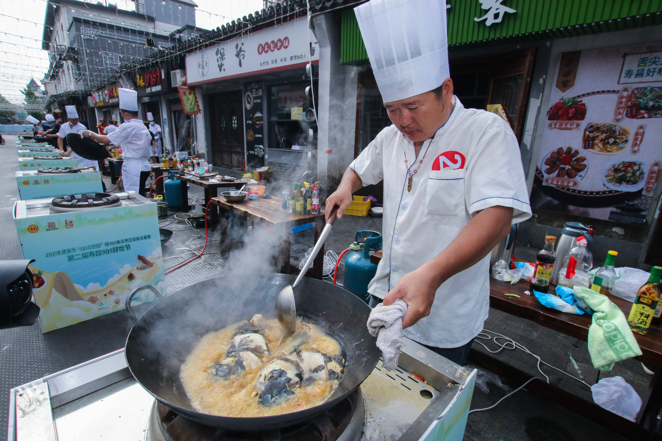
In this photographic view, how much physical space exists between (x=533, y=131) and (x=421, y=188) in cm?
501

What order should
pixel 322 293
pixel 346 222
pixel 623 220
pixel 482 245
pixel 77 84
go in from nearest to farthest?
pixel 482 245
pixel 322 293
pixel 623 220
pixel 346 222
pixel 77 84

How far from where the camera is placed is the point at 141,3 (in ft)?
74.3

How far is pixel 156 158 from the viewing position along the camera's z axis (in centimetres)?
1209

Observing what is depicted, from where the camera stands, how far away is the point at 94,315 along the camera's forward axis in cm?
362

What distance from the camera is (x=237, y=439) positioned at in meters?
1.08

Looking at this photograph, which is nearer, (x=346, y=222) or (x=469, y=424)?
(x=469, y=424)

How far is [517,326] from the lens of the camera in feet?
12.4

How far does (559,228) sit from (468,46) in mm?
3695

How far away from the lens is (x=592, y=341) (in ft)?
6.19

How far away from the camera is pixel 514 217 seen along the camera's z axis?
1396 millimetres

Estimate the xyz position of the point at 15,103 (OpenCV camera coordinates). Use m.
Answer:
(-57.63, -21.33, 54.38)

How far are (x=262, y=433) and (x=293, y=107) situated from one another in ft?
33.4

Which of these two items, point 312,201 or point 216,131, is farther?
point 216,131

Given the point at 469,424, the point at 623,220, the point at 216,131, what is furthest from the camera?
the point at 216,131

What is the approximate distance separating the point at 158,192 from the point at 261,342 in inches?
351

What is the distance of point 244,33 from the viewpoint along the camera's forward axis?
377 inches

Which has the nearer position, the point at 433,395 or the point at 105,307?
the point at 433,395

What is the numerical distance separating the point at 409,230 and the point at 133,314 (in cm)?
152

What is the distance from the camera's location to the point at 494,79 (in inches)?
214

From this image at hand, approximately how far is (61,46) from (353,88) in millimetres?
30235

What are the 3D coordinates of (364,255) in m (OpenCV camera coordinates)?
(0.40, 0.40, 3.49)

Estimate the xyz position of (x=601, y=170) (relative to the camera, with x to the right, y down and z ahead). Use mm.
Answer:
(4412, -809, 4855)
